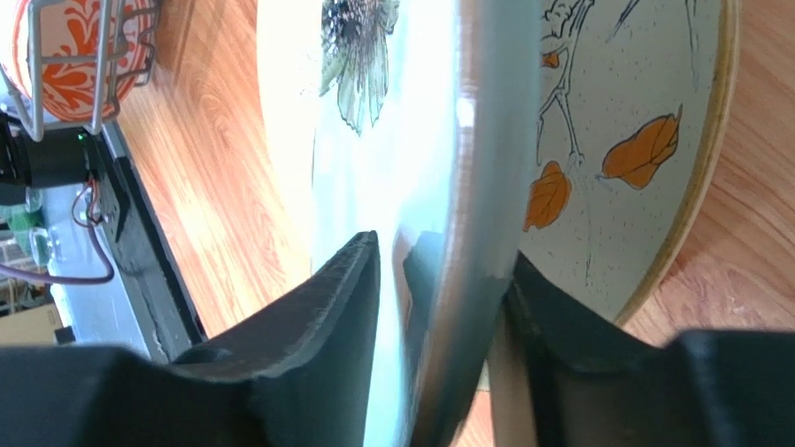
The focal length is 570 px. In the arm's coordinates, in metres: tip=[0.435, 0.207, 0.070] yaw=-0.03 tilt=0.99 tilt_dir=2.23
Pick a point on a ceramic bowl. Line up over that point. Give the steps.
Ceramic bowl: at (68, 19)
Going straight down, the gripper lands at: (520, 216)
Gap right in the image ~ -0.286 m
Gap up in the image ~ 0.077 m
Image right, in the arm's axes = (cos(yaw), sin(yaw)) = (cos(-0.03), sin(-0.03)) = (1.000, -0.030)
Image up, in the arm's axes = (-sin(yaw), cos(yaw)) = (0.030, 1.000)
Move = gap right * image right + gap up * image up = -0.286 * (1.000, -0.030) + 0.077 * (0.030, 1.000) = (-0.284, 0.086) m
Goal = tip + move = (0.435, 0.207) + (-0.284, 0.086) = (0.151, 0.293) m
Distance to move = sqrt((-0.284)**2 + 0.086**2) = 0.297 m
Lined up to begin with (within 0.02 m)? 0.297 >= 0.02, so no
